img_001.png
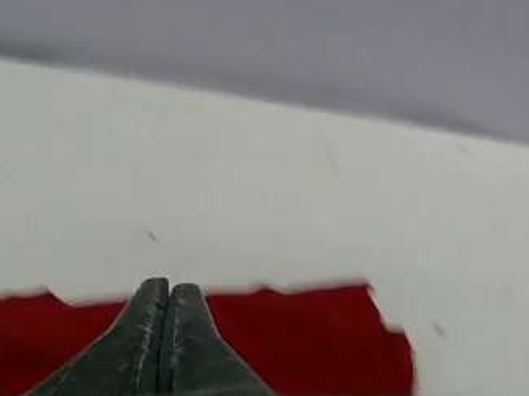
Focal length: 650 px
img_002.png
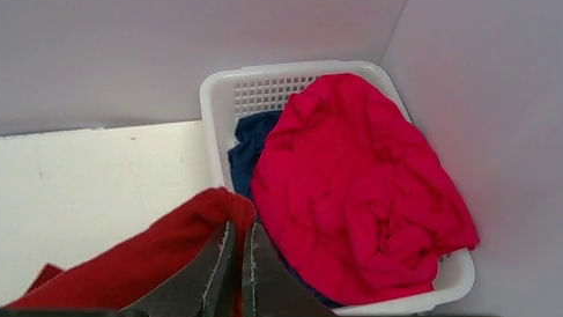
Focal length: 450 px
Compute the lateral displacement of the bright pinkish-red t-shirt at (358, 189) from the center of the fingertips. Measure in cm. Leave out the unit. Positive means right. 12.3
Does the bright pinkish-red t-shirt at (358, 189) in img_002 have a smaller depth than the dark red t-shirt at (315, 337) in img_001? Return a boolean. false
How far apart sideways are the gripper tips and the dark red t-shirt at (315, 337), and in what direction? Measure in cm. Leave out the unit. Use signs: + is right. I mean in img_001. 7.9
